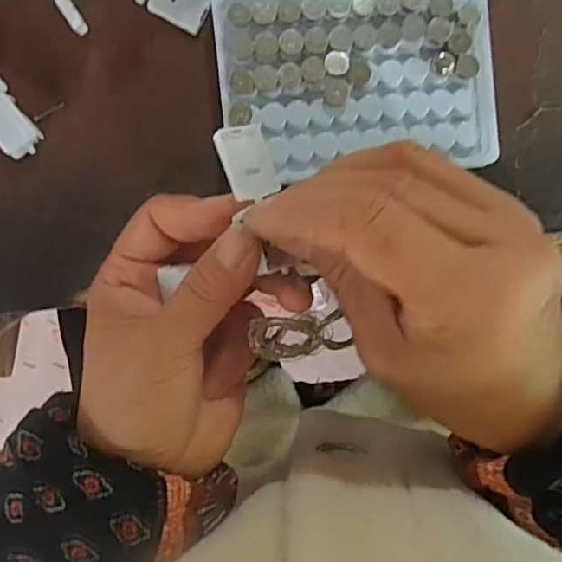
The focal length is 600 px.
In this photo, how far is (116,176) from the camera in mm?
293

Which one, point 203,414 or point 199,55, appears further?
point 199,55

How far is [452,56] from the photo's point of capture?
285 mm

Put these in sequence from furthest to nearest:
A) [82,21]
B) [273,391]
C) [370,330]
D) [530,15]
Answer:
1. [273,391]
2. [530,15]
3. [82,21]
4. [370,330]

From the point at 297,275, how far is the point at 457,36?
0.150 metres

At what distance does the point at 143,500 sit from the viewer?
22.6cm

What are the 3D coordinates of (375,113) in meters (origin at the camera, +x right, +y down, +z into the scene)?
(0.045, -0.081, 0.288)

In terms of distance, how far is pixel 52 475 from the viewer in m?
0.222

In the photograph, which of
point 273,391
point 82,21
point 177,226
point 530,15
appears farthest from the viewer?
point 273,391

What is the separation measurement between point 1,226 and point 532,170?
0.878ft

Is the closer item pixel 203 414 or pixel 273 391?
pixel 203 414

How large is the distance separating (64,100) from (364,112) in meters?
0.145

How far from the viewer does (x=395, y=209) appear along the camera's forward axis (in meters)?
0.176

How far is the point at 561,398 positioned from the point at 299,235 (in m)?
0.112

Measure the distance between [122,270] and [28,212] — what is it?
8.0cm

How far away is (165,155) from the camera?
29.5 cm

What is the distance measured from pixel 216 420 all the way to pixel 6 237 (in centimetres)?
13.8

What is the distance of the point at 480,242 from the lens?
178 millimetres

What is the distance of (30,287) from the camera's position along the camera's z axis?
0.291 m

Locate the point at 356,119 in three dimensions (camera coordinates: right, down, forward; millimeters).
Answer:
(36, -78, 288)

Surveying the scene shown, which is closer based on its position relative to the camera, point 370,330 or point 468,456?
point 370,330

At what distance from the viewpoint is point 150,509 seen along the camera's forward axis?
0.226 meters

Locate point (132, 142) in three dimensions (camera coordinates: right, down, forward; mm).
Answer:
(-73, -68, 293)
